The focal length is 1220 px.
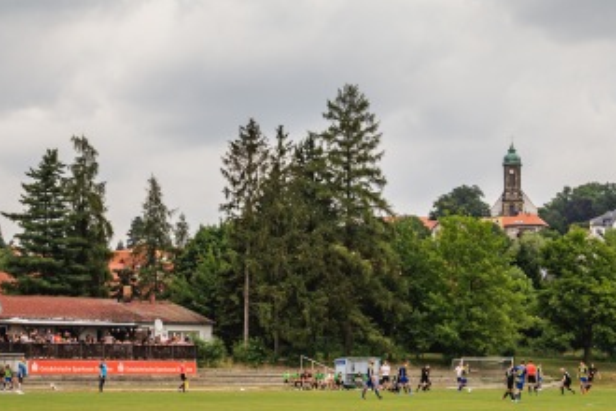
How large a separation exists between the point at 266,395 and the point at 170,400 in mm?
10149

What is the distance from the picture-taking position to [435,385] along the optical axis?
80187 millimetres

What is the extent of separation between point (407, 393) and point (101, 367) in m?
16.5

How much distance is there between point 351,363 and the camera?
80.1 meters

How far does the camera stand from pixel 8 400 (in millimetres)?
52467

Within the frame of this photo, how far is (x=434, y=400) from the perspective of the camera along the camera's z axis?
56.9 m

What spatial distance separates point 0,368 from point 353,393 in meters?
19.4

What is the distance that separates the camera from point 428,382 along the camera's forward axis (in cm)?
7166

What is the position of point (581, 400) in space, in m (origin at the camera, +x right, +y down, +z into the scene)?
(13.14, 9.38, 59.24)

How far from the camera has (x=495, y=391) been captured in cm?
7234

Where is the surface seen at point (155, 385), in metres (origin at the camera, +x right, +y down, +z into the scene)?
(-8.99, 10.64, 71.60)

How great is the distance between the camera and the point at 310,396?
61060 millimetres

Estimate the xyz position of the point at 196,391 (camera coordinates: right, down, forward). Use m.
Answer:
(-6.16, 10.30, 67.34)

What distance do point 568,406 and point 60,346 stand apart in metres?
35.1

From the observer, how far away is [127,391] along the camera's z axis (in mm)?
64680

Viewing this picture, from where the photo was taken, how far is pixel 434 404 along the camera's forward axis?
172ft

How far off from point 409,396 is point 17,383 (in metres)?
20.0
